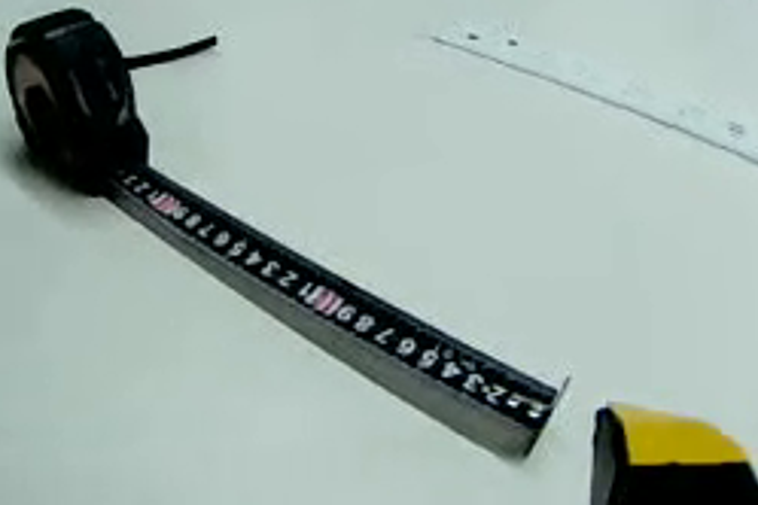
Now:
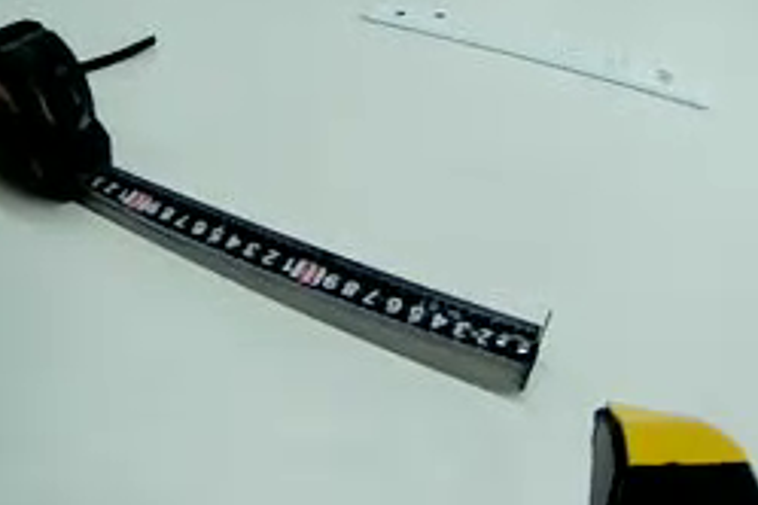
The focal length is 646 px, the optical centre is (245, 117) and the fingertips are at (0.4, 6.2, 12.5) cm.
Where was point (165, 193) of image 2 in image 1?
[194, 199]
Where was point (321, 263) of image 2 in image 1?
[338, 292]
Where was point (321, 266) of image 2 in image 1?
[338, 295]
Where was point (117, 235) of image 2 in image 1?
[139, 236]
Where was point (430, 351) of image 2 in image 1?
[437, 401]
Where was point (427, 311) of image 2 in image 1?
[440, 358]
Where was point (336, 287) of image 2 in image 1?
[350, 320]
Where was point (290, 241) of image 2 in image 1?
[310, 265]
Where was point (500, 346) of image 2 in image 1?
[510, 406]
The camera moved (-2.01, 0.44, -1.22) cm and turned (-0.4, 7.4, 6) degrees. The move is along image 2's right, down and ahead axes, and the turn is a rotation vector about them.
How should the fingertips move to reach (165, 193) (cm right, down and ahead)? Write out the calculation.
In image 1: (194, 199)
Lens distortion: small
With the camera's turn undone = (194, 199) rotated by (0.4, -7.4, -6) degrees = (118, 205)
Shift in x = 118 - 165 = -47 px
Pixels from centre = 118 - 245 = -127 px
Depth = (focal length * move right - pixels from centre * move ahead) / shift = (646 * (-2.01) - (-127) * (-1.22)) / (-47) = (-1298.46 - 154.94) / (-47) = -1453.4 / (-47) = 30.9 cm
Right of the camera = (x - centre x) * depth / focal length = (165 - 245) * 30.9 / 646 = -3.8 cm
Down from the camera = (y - centre y) * depth / focal length = (193 - 117) * 30.9 / 646 = 3.6 cm
Offset = (right, down, depth) - fingertips = (-3.8, 3.6, 30.9) - (0.4, 6.2, 12.5) = (-4.2, -2.6, 18.4) cm
Between the fingers? no
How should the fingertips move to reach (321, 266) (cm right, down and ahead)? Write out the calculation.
In image 1: (338, 295)
Lens distortion: small
With the camera's turn undone = (338, 295) rotated by (0.4, -7.4, -6) degrees = (272, 282)
Shift in x = 272 - 321 = -49 px
Pixels from centre = 272 - 245 = 27 px
Depth = (focal length * move right - pixels from centre * move ahead) / shift = (646 * (-2.01) - 27 * (-1.22)) / (-49) = (-1298.46 - (-32.94)) / (-49) = -1265.52 / (-49) = 25.8 cm
Right of the camera = (x - centre x) * depth / focal length = (321 - 245) * 25.8 / 646 = 3.0 cm
Down from the camera = (y - centre y) * depth / focal length = (266 - 117) * 25.8 / 646 = 6.0 cm
Offset = (right, down, depth) - fingertips = (3.0, 6.0, 25.8) - (0.4, 6.2, 12.5) = (2.6, -0.2, 13.3) cm
Between the fingers? no
